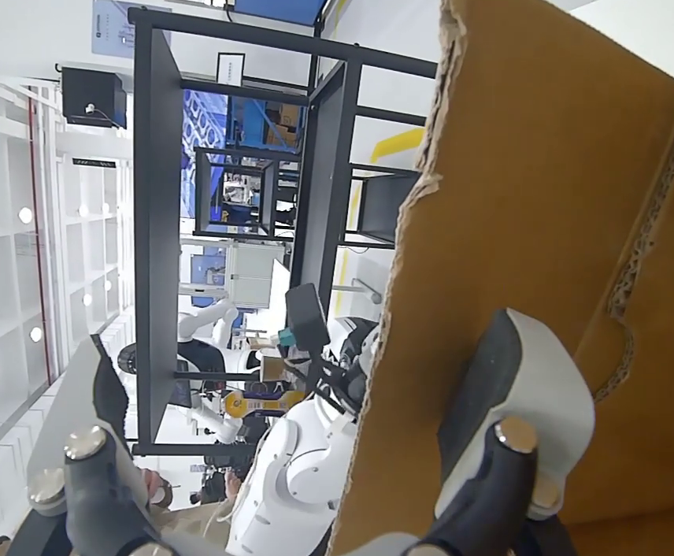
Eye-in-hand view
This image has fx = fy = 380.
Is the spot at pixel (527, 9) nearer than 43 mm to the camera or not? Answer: nope
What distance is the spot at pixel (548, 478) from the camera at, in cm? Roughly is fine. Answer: Maybe 8 cm.
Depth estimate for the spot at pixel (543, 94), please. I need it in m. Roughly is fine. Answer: Maybe 0.11 m.
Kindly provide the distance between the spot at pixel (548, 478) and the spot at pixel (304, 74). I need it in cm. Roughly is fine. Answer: Just about 436 cm.
